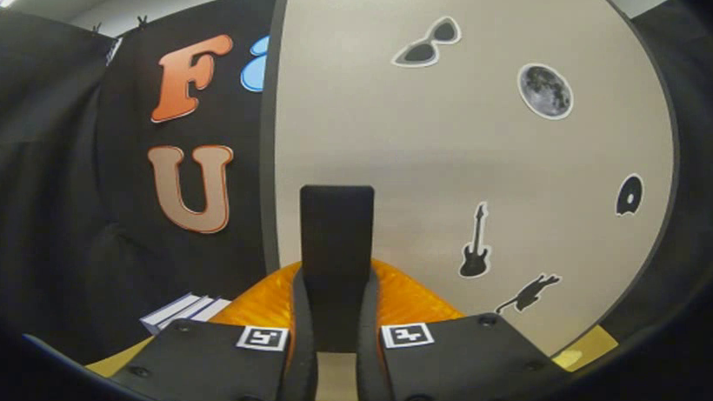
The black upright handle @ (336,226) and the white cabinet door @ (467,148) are 4 inches apart.
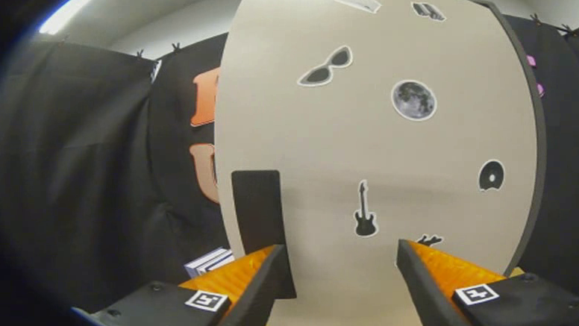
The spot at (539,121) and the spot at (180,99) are 50 inches apart.
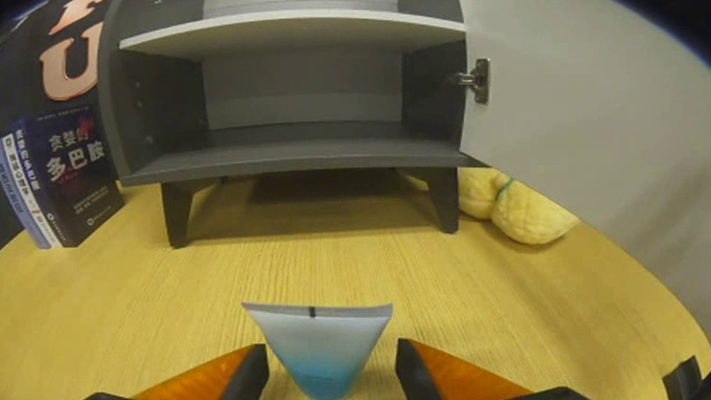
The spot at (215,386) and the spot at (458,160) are 12 inches apart.
